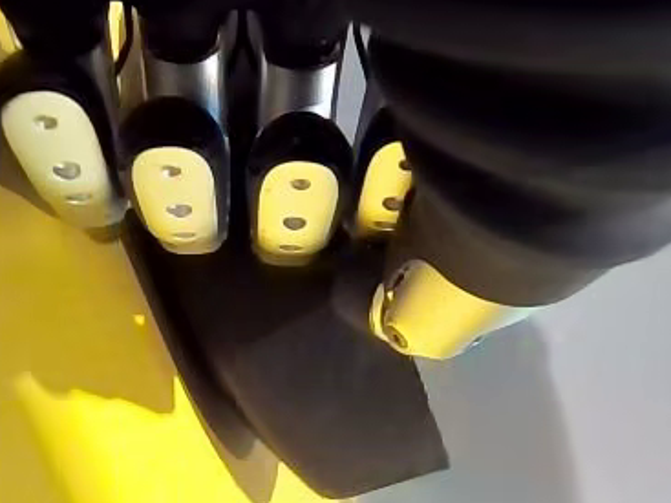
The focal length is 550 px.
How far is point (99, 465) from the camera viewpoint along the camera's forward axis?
0.069 meters

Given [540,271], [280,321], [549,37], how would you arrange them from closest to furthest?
1. [549,37]
2. [540,271]
3. [280,321]

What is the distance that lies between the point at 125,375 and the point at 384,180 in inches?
2.11

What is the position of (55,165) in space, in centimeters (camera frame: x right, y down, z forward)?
(-5.0, -1.5, 9.6)

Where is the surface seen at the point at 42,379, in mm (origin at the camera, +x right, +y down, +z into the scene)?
(-36, 16, 66)

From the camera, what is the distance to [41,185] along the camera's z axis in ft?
0.330

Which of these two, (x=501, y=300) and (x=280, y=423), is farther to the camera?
(x=280, y=423)

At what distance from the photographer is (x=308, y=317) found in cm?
12.5

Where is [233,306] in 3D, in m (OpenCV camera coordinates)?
(-0.024, 0.013, 0.127)

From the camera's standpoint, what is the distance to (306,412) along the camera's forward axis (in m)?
0.134

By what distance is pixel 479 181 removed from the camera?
0.244 feet

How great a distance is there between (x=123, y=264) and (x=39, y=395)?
7.1 cm

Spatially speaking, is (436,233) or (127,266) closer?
(436,233)

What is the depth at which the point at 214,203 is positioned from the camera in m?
0.106

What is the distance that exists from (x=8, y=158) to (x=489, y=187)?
0.290 ft

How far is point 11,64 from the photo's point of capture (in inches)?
3.21

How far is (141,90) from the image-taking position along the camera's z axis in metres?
0.105

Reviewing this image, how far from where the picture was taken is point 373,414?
137 mm

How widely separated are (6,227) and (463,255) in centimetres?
7.9

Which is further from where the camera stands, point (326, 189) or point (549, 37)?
point (326, 189)

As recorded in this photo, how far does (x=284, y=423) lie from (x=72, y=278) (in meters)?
0.061

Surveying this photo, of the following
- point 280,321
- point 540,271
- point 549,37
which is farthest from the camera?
point 280,321

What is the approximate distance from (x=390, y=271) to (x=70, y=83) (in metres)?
0.063
